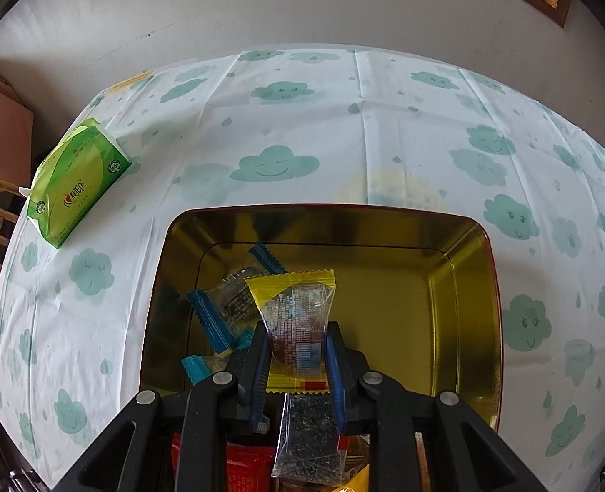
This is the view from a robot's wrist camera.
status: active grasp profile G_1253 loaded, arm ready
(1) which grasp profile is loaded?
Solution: The loaded grasp profile is G_1253.
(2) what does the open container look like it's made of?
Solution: It looks like shiny gold-coloured metal.
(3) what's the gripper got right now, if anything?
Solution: a small clear and yellow wrapped packet
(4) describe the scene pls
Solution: A black two-finger gripper is over an open container of small wrapped items, on a table with a cloud-print cloth and a green pack off to the left.
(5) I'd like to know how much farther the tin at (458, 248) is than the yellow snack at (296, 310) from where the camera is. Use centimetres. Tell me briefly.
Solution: It's 3.0 cm farther away.
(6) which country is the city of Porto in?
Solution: Portugal
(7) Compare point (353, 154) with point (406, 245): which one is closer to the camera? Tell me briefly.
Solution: Closer: point (406, 245)
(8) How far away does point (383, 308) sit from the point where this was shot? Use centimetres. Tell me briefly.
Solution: Depth: 15.2 cm.
